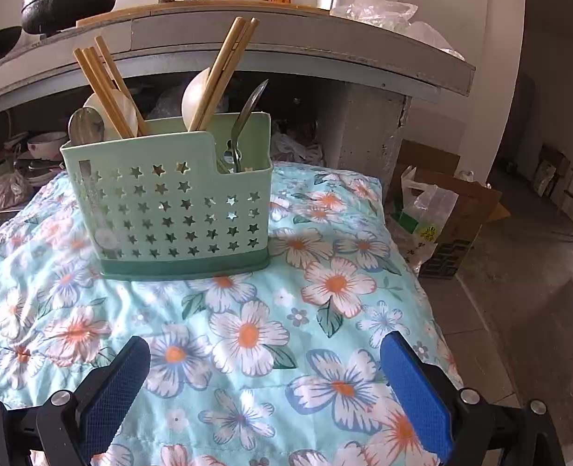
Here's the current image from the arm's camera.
Which is nearer in depth, the point at (191,51) or the point at (488,235)?

The point at (191,51)

I'd like the distance from the camera to the point at (44,261).

246 millimeters

How far does the camera sit from the point at (429,214)?

649 millimeters

Depth estimate for the point at (311,73), please.

450 millimeters

what depth is the point at (131,264) at

247 millimeters

Depth of the point at (427,207) from the viewer?

640 millimeters

How distant is the point at (429,214) from the point at (488,235)?

1304 millimeters

Give an estimate of the distance between the point at (427,207) and the point at (131,264).

639 millimeters

